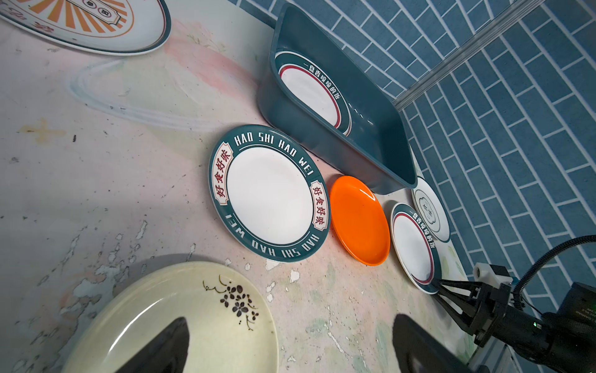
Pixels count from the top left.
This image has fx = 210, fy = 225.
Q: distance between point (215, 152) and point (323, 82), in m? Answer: 0.312 metres
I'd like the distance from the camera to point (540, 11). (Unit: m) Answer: 0.540 metres
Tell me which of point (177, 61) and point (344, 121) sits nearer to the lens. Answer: Point (177, 61)
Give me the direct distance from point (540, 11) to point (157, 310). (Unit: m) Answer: 0.992 metres
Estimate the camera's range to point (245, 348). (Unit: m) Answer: 0.201 metres
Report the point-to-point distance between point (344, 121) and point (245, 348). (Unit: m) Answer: 0.386 metres
